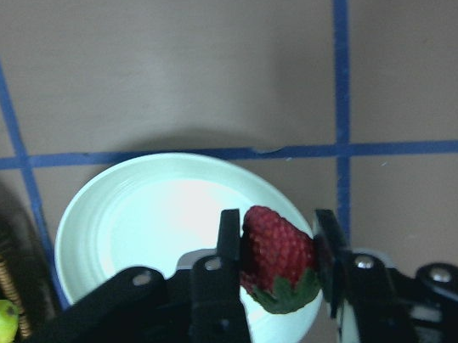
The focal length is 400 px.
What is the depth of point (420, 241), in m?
0.299
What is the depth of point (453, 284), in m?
0.101
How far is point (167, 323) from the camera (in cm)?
10.3
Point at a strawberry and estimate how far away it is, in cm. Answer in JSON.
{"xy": [279, 278], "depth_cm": 13.9}
